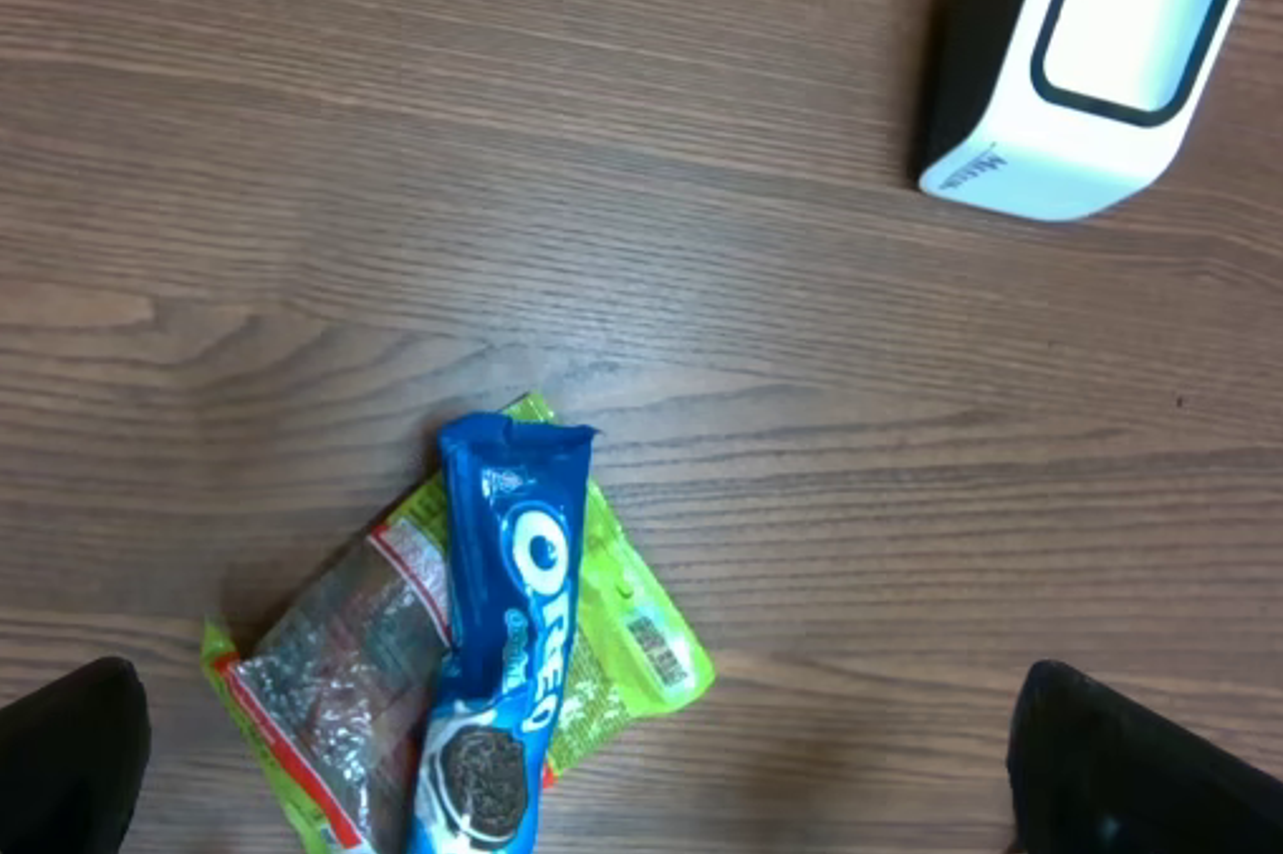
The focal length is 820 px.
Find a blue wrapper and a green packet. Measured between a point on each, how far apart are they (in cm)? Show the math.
Blue wrapper: pixel (516, 463), depth ≈ 28.7 cm
Green packet: pixel (324, 701), depth ≈ 29.3 cm
Offset in the image plane ≈ 11.0 cm
Depth offset = 29.3 - 28.7 = 0.6 cm
Distance = √(offset in the image plane² + depth offset²) = √(11.0² + 0.6²) = 11.0 cm
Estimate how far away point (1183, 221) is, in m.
0.408
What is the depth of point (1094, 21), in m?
0.317
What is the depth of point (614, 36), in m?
0.354
